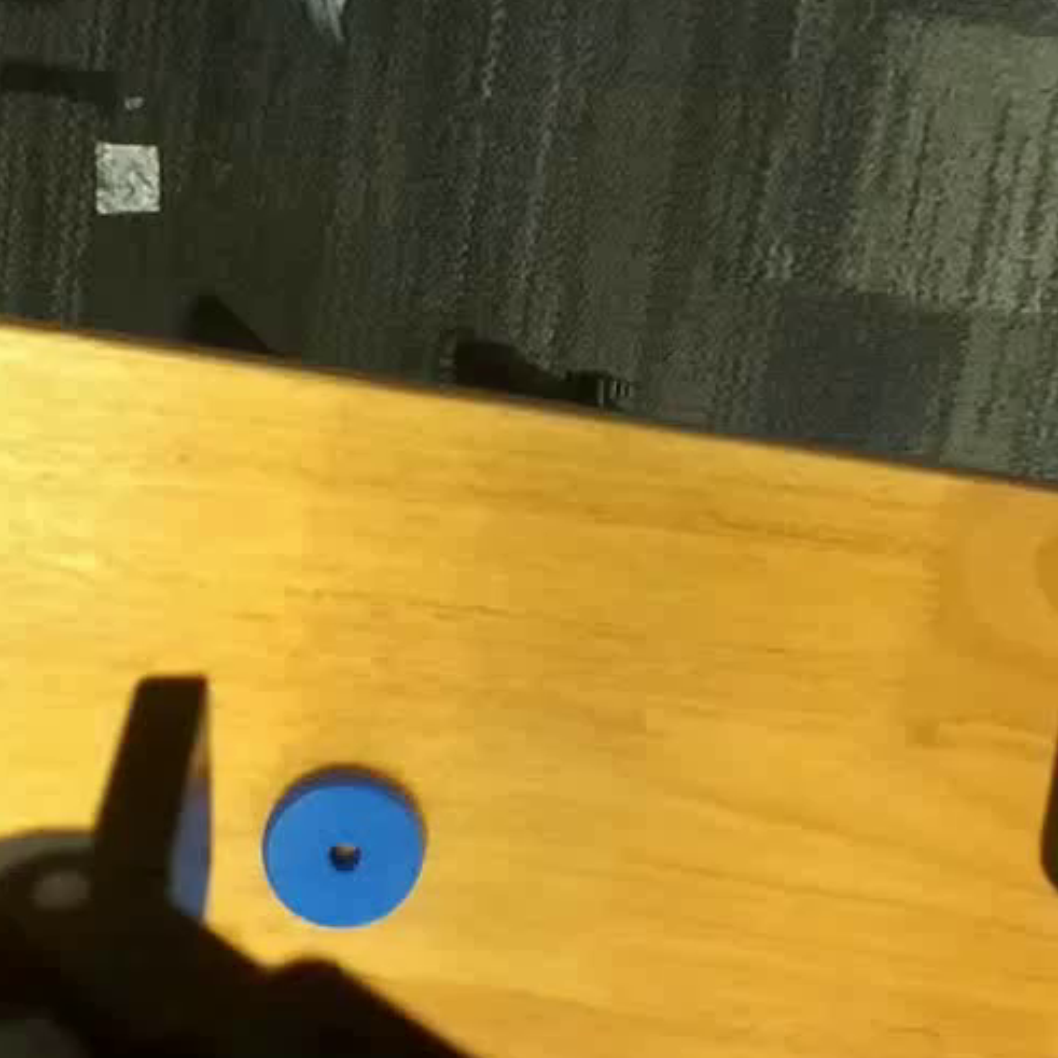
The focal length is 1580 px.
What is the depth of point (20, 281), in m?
1.208
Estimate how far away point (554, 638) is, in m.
0.370
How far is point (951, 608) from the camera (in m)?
0.374
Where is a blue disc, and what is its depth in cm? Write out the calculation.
Position in the image: (341, 845)
Opposite edges: (263, 848), (423, 848)
Span in the image = 423 - 263 = 160 px
Physical span ≈ 3.7 cm
Distance = focal length * physical span / span in the image = 1580 * 3.7 / 160 = 36.5 cm
